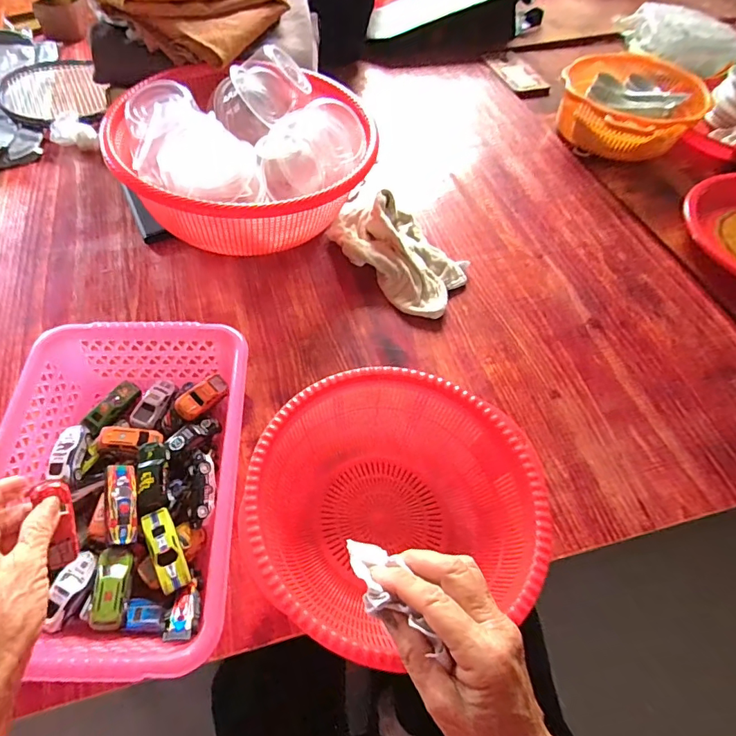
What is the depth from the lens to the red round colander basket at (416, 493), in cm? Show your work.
Edge pixels: (239, 524), (553, 524)
Physical size across the line of sight ≈ 27.7 cm
Apparent size = 553 − 239 = 314 px
Focal length ≈ 470 px
Distance = focal length × physical size / apparent size = 470 × 27.7 / 314 = 41.5 cm
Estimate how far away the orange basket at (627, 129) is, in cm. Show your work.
Edge pixels: (558, 106), (711, 106)
Physical size across the line of sight ≈ 24.9 cm
Apparent size = 711 − 558 = 153 px
Distance = focal length × physical size / apparent size = 470 × 24.9 / 153 = 76.5 cm
